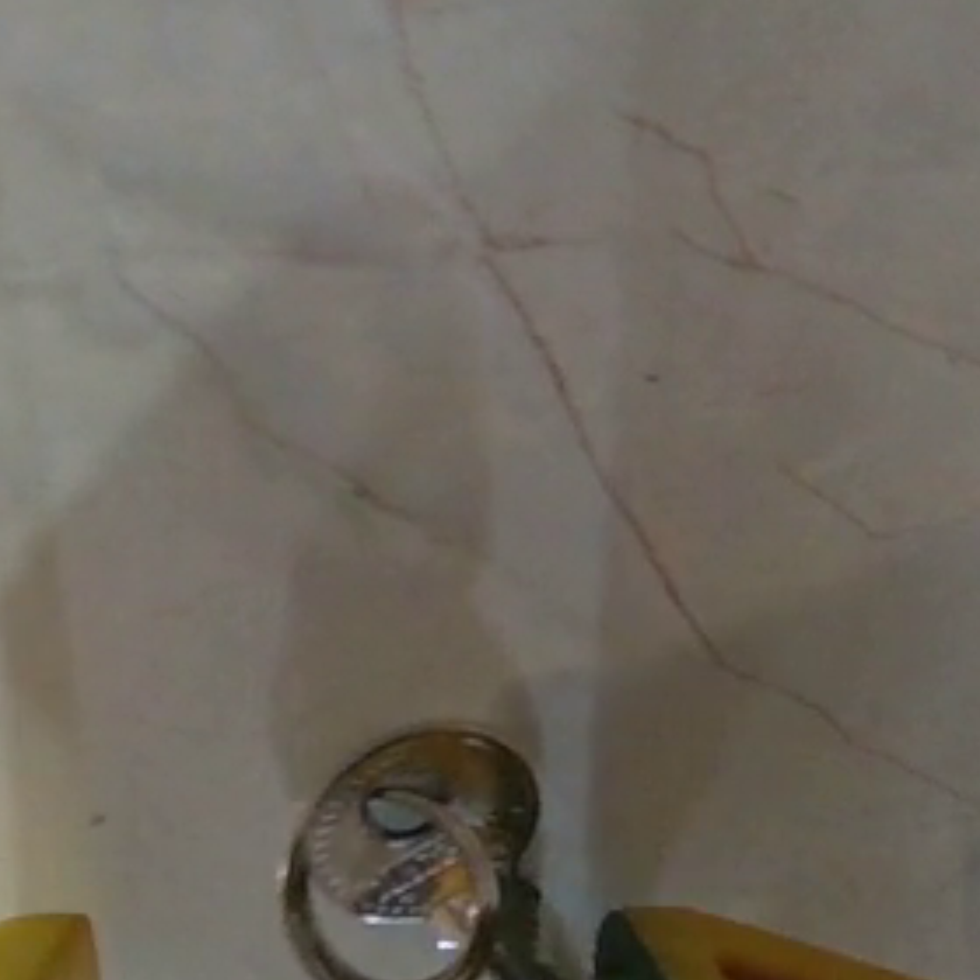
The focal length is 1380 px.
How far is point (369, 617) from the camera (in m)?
0.086
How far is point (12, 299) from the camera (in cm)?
8.0
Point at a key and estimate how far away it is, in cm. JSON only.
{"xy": [421, 908], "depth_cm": 9.4}
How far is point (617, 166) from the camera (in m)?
0.075
